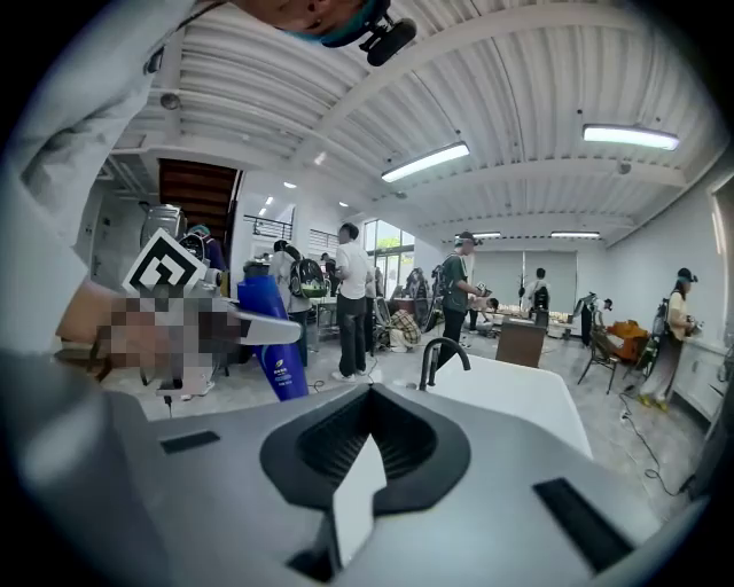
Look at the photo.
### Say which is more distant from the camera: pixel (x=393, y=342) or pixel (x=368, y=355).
Looks like pixel (x=393, y=342).

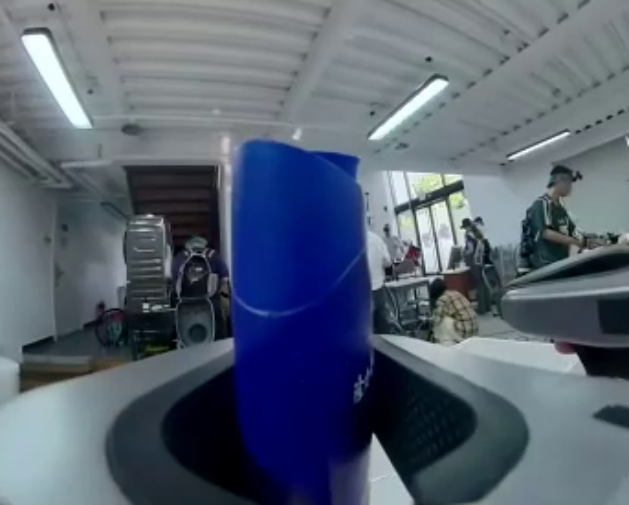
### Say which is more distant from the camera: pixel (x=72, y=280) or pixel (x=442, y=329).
Looks like pixel (x=72, y=280).

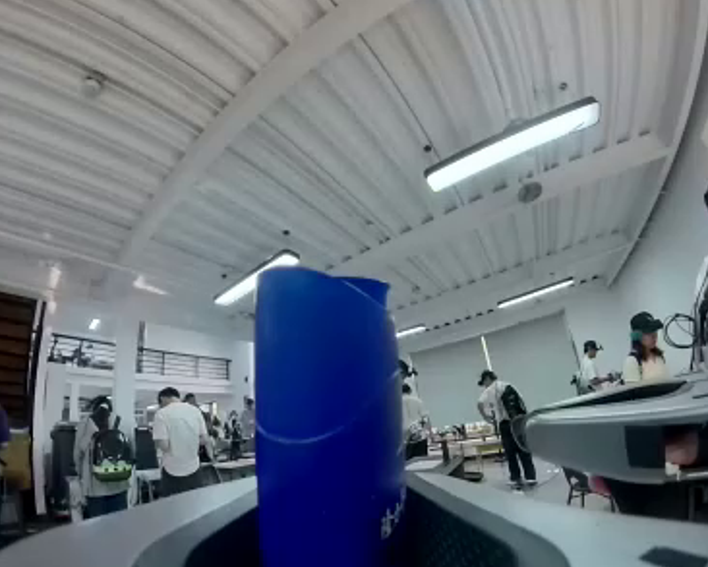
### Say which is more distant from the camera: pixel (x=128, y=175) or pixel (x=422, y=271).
Looks like pixel (x=422, y=271).

